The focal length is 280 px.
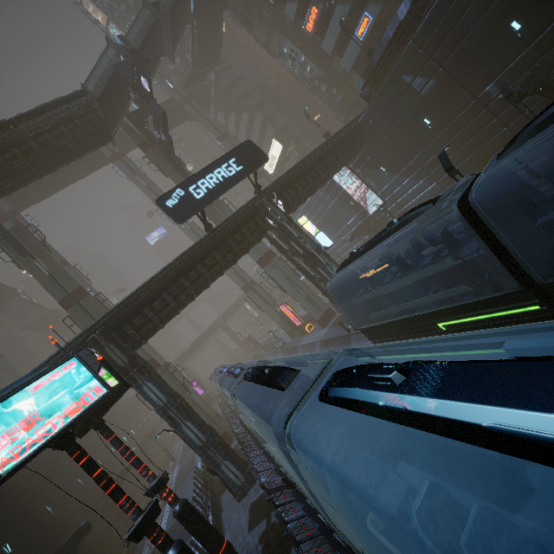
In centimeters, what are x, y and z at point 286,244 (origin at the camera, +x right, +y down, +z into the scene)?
(76, -270, 2308)

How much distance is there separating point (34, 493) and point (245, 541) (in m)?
21.8

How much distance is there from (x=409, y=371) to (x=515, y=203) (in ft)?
23.3

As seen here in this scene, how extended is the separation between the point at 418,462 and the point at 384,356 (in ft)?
42.4

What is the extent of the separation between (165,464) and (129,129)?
46203 mm

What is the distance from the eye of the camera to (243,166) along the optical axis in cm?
1780

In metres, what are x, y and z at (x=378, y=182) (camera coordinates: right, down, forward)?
(10.40, -9.69, 28.31)

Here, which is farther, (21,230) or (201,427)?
(21,230)

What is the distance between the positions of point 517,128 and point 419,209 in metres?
16.9

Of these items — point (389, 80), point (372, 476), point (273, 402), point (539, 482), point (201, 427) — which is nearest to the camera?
point (539, 482)

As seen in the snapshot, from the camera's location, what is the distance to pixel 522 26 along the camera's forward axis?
1549 centimetres

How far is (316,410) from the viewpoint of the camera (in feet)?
16.6

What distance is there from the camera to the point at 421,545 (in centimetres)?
483

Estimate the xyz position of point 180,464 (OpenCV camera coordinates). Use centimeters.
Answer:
(-1181, 2294, 3391)

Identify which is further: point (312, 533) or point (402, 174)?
point (402, 174)

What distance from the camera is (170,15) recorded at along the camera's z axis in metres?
29.1

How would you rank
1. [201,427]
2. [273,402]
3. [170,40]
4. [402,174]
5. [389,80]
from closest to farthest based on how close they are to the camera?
[273,402] → [201,427] → [389,80] → [402,174] → [170,40]

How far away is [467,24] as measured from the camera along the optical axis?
16.7m

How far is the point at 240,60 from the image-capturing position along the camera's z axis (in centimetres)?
5141

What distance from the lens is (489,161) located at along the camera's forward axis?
819 inches

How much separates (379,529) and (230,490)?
14316 millimetres

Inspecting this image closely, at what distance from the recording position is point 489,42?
1680 cm

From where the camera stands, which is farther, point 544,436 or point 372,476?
point 372,476
